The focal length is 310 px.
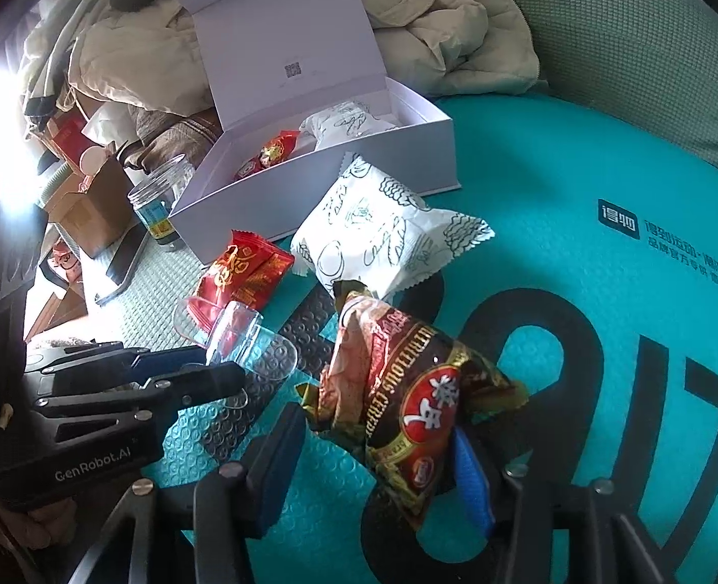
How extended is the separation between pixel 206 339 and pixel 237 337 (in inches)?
2.02

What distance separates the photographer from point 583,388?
12.0 centimetres

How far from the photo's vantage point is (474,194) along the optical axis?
0.739ft

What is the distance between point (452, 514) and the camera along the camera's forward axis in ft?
0.339

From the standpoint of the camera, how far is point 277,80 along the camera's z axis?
0.329 meters

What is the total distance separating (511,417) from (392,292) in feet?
0.272

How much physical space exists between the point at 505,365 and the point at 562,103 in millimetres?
451

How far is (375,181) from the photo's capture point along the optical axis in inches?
6.64

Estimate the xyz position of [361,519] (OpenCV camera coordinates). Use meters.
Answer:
(0.000, 0.098, 0.110)

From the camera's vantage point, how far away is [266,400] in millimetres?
157

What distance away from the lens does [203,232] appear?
22.2 cm

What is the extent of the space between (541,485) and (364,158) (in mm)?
207

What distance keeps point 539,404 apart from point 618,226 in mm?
165

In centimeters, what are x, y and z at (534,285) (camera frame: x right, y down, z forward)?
(10.3, -0.6, 16.3)

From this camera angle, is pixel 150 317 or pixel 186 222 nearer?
pixel 186 222

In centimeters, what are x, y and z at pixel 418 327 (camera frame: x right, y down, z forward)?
(2.1, 1.2, 10.7)

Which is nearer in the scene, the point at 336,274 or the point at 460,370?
the point at 460,370

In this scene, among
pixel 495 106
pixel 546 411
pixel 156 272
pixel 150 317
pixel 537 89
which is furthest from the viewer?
pixel 537 89

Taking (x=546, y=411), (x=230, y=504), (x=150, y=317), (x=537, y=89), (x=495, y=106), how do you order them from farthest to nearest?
1. (x=537, y=89)
2. (x=495, y=106)
3. (x=150, y=317)
4. (x=546, y=411)
5. (x=230, y=504)

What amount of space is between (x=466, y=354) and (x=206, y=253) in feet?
0.723

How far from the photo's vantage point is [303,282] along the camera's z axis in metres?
0.206

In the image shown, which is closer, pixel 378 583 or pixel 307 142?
pixel 378 583

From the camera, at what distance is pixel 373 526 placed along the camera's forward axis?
107 mm
